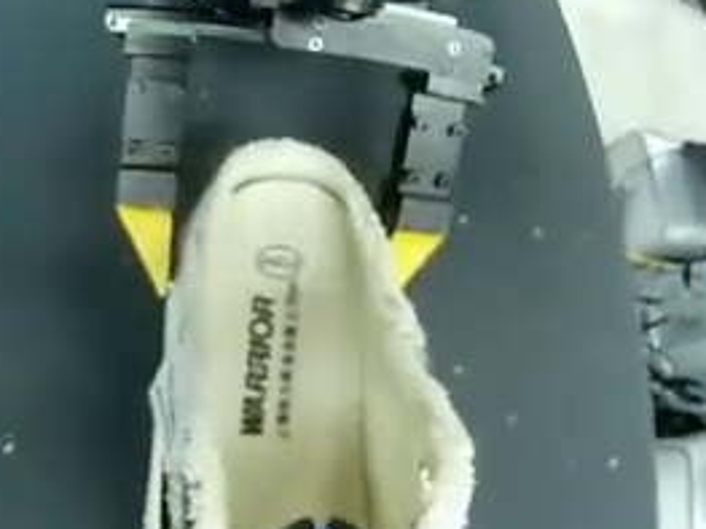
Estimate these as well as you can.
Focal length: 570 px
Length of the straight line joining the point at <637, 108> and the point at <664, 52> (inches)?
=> 14.2 in
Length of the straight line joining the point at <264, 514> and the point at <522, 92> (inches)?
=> 10.4 in
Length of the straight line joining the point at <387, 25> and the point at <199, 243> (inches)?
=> 3.8 in
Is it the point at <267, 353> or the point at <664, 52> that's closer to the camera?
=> The point at <267, 353>
